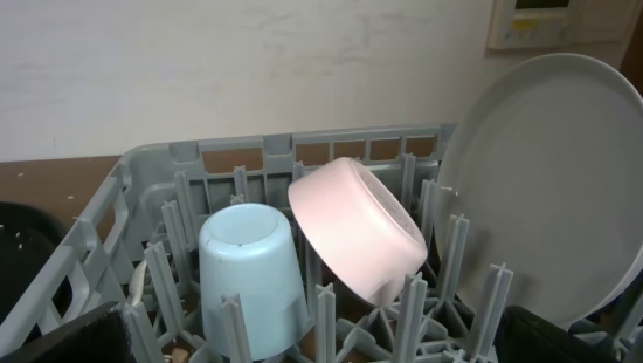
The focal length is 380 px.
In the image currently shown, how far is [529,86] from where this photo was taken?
294mm

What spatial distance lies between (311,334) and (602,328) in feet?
0.745

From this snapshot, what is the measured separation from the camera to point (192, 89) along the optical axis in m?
0.580

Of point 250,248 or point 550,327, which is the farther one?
point 250,248

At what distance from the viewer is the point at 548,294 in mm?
256

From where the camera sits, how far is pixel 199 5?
20.74 inches

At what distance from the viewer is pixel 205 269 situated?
9.44 inches

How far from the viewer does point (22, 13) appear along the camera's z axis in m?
0.504

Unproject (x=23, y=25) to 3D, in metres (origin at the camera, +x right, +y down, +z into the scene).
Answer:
(-0.415, -0.218, 0.511)

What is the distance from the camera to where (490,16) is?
577 mm

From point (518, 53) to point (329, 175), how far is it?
50.1cm

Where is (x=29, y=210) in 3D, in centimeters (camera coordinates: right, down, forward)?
(-33.5, 3.3, 42.0)

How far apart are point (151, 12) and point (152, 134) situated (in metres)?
0.184

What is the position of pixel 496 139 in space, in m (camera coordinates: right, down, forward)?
(0.147, -0.035, 0.324)

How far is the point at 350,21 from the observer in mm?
561

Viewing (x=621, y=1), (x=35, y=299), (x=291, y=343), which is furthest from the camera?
(x=621, y=1)

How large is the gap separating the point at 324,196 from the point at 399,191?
0.675 feet

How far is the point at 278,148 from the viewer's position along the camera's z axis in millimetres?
405

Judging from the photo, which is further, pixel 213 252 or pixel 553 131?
pixel 553 131

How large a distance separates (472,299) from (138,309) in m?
0.249

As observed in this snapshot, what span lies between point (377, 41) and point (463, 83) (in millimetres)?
164

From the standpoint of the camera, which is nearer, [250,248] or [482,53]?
[250,248]

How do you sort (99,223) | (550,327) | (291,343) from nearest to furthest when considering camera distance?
(550,327), (291,343), (99,223)
